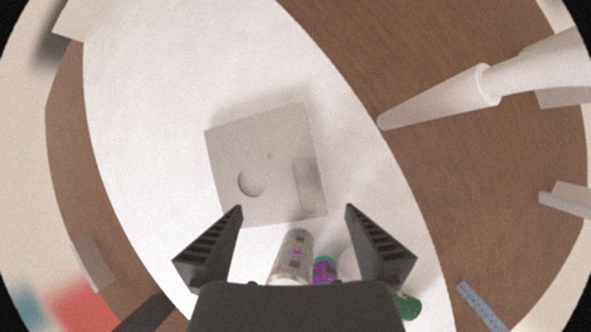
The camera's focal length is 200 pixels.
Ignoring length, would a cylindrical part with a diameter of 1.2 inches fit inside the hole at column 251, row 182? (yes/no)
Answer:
Yes
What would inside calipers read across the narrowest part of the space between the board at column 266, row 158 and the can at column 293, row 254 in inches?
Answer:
Approximately 0.7 inches
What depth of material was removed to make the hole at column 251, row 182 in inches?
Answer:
Approximately 0.3 inches
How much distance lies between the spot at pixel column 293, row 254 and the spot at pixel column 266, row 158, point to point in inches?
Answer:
Approximately 5.7 inches
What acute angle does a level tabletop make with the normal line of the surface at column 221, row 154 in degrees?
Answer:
Approximately 90 deg
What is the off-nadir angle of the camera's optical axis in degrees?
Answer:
Approximately 9 deg
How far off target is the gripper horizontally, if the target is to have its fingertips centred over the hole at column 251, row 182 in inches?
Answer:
Approximately 3.3 inches
